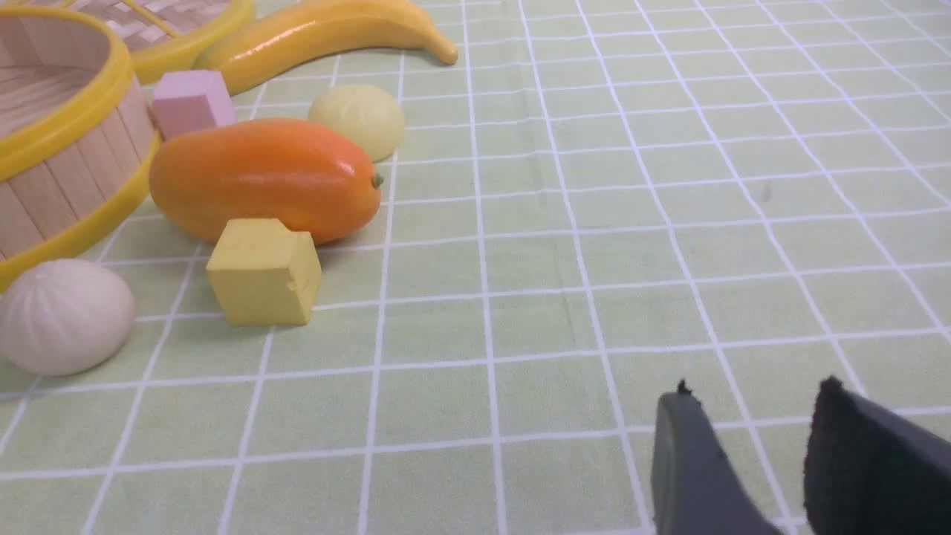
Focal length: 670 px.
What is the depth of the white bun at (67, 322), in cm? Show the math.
True size ≈ 4.9 cm
Edge pixels: (67, 258), (67, 374)
Size in the image = 374 - 258 = 116 px
Depth = focal length × true size / size in the image = 670 × 4.9 / 116 = 28.3 cm
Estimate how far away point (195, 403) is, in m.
0.273
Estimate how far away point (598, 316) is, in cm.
30.0
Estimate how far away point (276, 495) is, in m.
0.241
